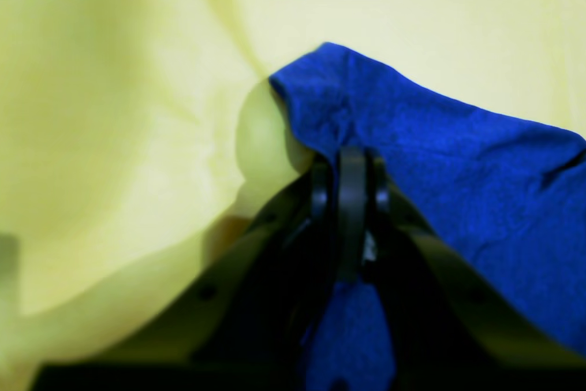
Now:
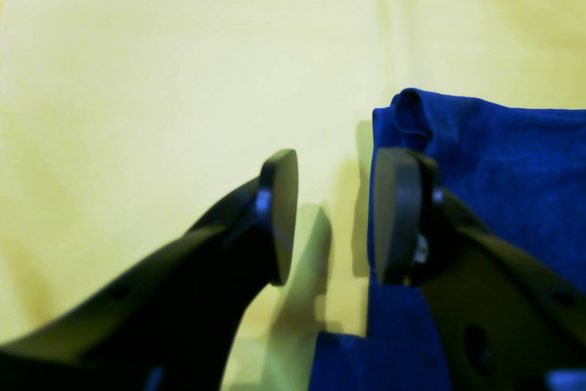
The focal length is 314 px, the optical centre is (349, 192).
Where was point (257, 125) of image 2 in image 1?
out of view
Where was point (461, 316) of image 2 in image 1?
on the gripper
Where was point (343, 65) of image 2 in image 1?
out of view
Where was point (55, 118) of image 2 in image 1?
out of view
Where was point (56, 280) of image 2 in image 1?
out of view
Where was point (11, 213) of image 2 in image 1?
out of view
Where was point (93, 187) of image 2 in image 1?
out of view
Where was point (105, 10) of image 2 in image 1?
out of view
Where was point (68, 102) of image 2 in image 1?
out of view
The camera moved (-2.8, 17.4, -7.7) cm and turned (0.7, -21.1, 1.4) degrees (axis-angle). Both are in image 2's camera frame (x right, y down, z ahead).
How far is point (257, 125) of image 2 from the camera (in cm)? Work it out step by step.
Same point in image 1: out of view, so can't triangulate
Estimated depth ≈ 16.6 cm
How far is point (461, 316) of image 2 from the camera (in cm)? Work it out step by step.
Same point in image 1: it moves with the camera, so can't triangulate
Estimated depth ≈ 7.9 cm
